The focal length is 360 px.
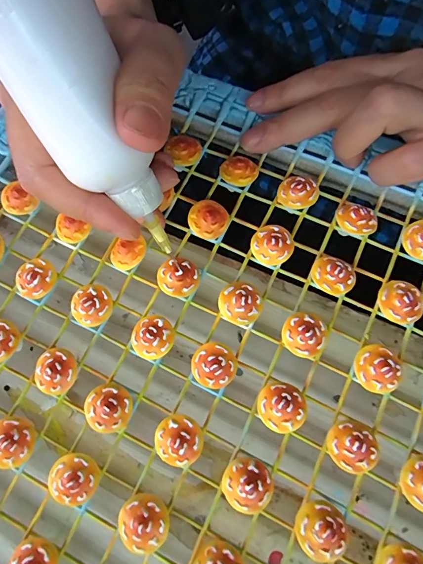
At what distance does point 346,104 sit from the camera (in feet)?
0.568

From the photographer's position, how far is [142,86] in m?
0.111

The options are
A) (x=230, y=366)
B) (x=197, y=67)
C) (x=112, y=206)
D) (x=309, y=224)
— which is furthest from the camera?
(x=197, y=67)

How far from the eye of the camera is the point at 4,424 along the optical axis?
14.8cm

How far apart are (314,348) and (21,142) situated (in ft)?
0.461

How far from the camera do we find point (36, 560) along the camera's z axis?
133 mm

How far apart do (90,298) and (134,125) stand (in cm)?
8.7

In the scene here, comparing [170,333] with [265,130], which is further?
[265,130]

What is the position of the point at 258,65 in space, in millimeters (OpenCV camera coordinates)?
(42, -195, 324)

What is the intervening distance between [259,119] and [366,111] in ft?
0.205

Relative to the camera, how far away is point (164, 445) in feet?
0.485

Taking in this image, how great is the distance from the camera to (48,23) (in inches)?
3.65

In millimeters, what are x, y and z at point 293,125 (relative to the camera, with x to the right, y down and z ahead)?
(41, -79, 184)

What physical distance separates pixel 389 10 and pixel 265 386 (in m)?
0.188

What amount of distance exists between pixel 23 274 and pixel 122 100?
0.100 meters

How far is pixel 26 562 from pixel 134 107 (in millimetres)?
167

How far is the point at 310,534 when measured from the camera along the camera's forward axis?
0.138 meters

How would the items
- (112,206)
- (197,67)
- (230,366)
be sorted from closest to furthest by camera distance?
(112,206) < (230,366) < (197,67)

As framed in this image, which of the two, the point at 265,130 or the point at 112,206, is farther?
the point at 265,130

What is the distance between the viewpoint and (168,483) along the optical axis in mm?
175

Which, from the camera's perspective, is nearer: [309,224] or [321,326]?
[321,326]

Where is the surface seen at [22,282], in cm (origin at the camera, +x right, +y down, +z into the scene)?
(-9.0, 0.0, 16.8)

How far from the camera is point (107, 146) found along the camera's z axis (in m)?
0.112
